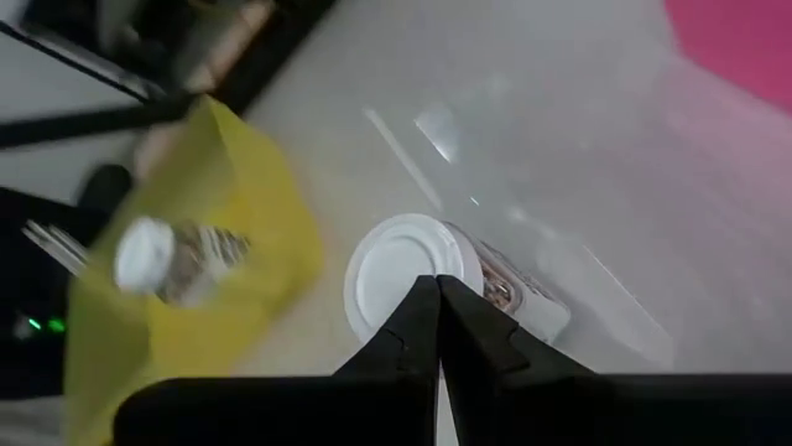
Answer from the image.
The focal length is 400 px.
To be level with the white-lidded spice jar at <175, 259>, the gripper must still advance 12.5 cm.
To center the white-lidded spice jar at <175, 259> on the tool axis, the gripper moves 15.0 cm left and 5.0 cm down.
